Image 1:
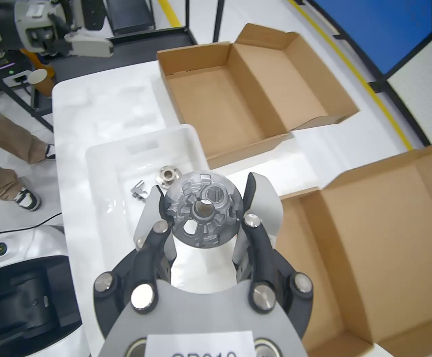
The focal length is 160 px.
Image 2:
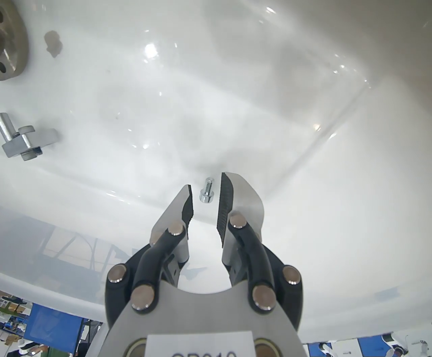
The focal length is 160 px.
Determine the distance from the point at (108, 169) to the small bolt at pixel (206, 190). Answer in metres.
0.096
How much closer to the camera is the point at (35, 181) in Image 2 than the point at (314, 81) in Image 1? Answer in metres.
0.286
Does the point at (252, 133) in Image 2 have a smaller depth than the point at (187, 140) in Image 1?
yes
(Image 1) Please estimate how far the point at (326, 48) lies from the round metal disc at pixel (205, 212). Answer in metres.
2.176
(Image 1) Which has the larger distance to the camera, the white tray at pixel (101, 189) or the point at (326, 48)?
point at (326, 48)
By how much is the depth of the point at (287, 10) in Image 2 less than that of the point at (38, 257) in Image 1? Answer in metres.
0.432
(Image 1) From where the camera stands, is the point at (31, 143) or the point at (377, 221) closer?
point at (377, 221)
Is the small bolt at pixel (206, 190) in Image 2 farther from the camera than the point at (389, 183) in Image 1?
no
